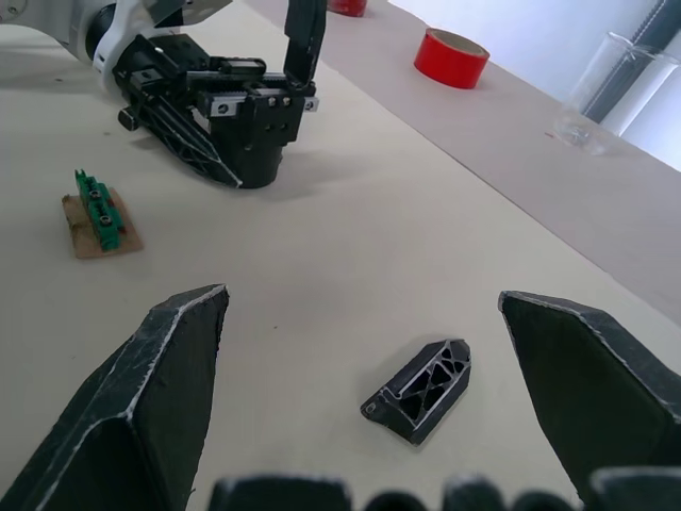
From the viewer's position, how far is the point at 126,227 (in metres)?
0.218

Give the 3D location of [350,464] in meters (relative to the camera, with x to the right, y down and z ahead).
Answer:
(0.003, 0.083, 0.164)

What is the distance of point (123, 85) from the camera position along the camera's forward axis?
0.267 metres

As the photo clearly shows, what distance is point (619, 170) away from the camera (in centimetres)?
50.3

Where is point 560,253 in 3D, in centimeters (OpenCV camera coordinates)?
(17.0, 0.1, 32.7)

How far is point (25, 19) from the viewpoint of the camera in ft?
0.911

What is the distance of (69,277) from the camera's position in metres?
0.188

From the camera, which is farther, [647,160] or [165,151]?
[647,160]

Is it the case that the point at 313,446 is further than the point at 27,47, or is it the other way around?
the point at 27,47

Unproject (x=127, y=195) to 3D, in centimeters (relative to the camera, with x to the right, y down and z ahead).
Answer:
(-12.2, -3.3, 23.5)

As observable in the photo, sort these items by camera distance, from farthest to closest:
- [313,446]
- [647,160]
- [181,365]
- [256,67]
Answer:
[647,160]
[256,67]
[313,446]
[181,365]

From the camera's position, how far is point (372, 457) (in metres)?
0.169

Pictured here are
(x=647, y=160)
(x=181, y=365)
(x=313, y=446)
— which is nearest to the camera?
(x=181, y=365)

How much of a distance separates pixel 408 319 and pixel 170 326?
0.172 metres

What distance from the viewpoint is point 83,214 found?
21.5cm

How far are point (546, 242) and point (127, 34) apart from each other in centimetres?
33.1

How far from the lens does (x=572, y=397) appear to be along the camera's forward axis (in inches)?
3.03

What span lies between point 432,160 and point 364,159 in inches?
2.87

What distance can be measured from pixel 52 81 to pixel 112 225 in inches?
6.71

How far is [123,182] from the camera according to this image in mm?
242

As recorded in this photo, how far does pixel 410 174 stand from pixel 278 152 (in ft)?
0.419

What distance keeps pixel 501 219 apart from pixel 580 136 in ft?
0.900

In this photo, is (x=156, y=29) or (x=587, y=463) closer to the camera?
(x=587, y=463)
